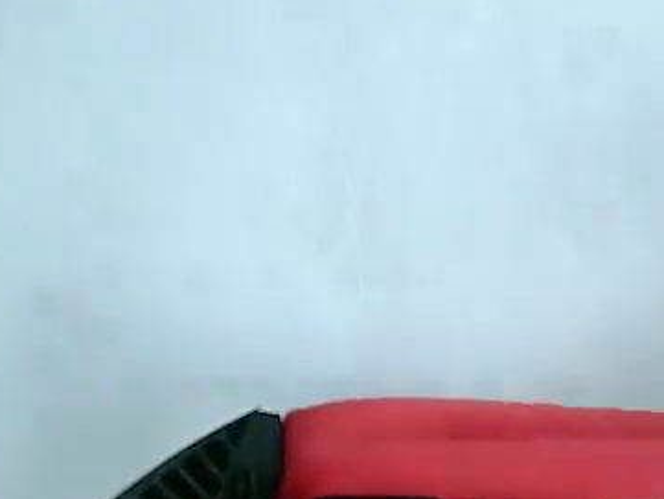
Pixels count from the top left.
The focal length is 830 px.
Query: Estimate how far from the lens the point at (256, 266) is. Answer in cm. Tell me briefly.
Result: Roughly 25.4 centimetres from the viewpoint.
Query: Does the point at (425, 153) appear deeper in the image than the point at (286, 457)?
Result: yes
Query: Give the depth of the point at (343, 6) relative to the camera. Answer in cm. Tell me briefly.
Result: 26.8 centimetres, roughly.
Query: What's the distance from my viewpoint to the point at (278, 102)? Answer in cm. Tell me briefly.
Result: Roughly 26.6 centimetres from the viewpoint.
Query: How far is the point at (315, 144) from me, looking through this camera? Answer in cm. Tell me briefly.
Result: I'd estimate 25.9 centimetres.
Query: Could you work out the distance between the point at (315, 144) and the point at (278, 102)? Answer in cm. Tell me briefly.
Result: Around 1.9 centimetres.
Query: What's the camera depth reading for the point at (315, 334)? Answer in cm. Tell me briefly.
Result: Close to 24.4 centimetres.
